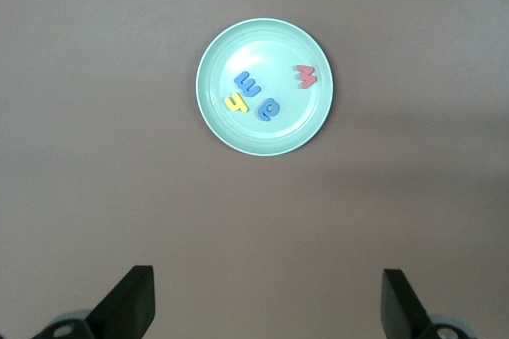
Query: How far into the scene is the green plate seen at (x=219, y=113), counting from the camera? Give it in cm. A rough figure will do.
Result: about 58 centimetres
Query: With the gripper opened to 8 centimetres, will the green plate seen at (x=219, y=113) fit between the fingers? Yes or no?
Result: no
